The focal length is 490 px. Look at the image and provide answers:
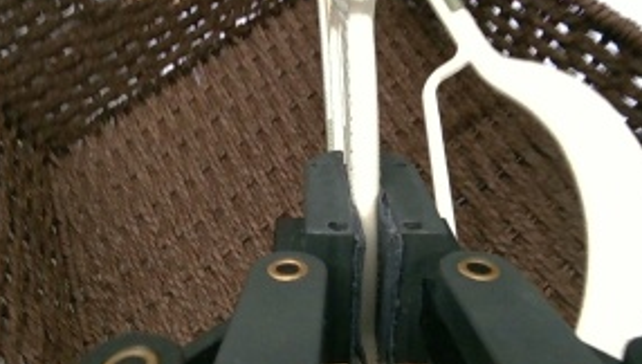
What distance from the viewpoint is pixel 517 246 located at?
219 mm

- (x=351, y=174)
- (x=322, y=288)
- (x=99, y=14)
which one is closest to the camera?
(x=322, y=288)

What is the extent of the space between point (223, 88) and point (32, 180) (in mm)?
123

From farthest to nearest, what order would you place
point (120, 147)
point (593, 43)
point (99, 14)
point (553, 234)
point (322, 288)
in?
point (120, 147), point (99, 14), point (553, 234), point (593, 43), point (322, 288)

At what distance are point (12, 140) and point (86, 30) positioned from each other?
77 mm

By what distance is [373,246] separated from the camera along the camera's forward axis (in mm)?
91

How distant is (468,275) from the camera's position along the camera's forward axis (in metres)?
0.071

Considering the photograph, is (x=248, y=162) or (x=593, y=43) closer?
(x=593, y=43)

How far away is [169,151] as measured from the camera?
288 millimetres

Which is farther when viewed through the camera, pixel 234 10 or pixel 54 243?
pixel 234 10

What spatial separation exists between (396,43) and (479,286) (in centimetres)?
23.6

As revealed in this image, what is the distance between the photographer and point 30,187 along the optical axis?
0.267 m

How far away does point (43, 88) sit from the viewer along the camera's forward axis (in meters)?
0.275

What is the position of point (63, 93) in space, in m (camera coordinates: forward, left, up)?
(0.283, 0.153, 0.053)

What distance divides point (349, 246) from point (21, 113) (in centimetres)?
27.4

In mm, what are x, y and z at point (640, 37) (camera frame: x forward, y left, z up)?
(174, -114, 52)

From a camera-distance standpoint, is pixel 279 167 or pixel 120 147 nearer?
pixel 279 167

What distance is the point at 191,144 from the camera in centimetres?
28.7

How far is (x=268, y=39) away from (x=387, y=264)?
254 mm

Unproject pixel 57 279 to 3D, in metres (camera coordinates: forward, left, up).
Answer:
(0.250, 0.137, -0.051)

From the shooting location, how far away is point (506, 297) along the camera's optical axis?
6.7cm

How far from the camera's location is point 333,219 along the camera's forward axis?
84 millimetres

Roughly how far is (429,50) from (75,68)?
205 mm
